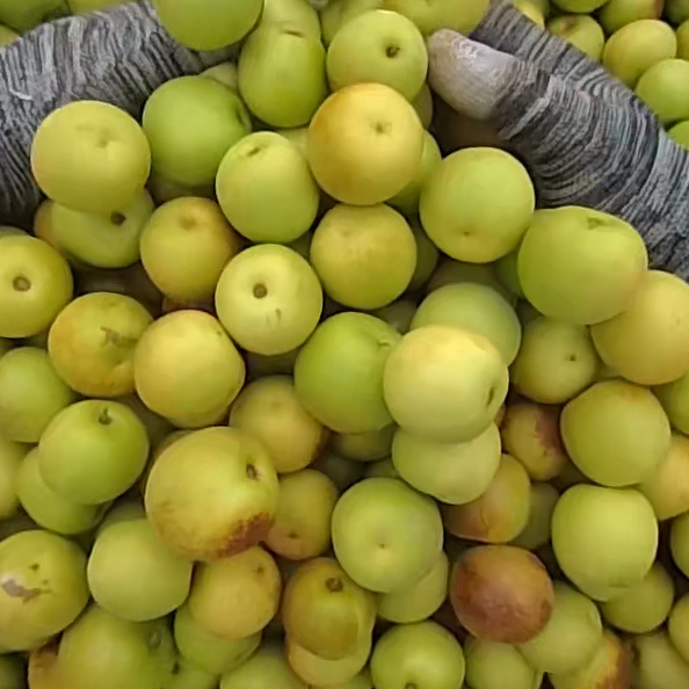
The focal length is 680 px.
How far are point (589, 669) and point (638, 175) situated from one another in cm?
17.9

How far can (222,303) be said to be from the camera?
0.663 ft

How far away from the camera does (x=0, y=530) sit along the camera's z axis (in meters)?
0.240

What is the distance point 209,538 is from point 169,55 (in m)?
0.149

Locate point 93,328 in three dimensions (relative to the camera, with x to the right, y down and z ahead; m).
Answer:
(-0.076, -0.005, 0.206)

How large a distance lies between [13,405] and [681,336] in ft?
0.691

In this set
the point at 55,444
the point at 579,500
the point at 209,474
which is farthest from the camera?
the point at 579,500

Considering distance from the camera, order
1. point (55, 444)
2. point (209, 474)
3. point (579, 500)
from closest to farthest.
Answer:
point (209, 474) < point (55, 444) < point (579, 500)

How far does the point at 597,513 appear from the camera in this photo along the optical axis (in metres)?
0.224

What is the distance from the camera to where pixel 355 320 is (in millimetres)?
213

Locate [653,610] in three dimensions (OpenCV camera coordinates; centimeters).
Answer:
(11.9, 10.2, 26.3)

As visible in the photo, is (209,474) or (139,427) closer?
(209,474)

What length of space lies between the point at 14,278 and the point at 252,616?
0.130 metres

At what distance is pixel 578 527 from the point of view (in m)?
0.226

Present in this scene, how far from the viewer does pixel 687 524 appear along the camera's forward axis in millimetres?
249

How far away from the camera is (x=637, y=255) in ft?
0.611

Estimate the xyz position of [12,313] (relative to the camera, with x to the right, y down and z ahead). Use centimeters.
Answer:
(-10.4, -1.0, 21.5)

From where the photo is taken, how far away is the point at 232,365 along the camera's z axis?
20.1 cm

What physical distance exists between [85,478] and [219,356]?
0.059 metres

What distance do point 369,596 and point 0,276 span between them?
15.5 cm

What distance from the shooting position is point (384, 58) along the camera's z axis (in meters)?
0.204

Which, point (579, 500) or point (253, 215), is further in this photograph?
point (579, 500)

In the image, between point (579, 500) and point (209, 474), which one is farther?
point (579, 500)
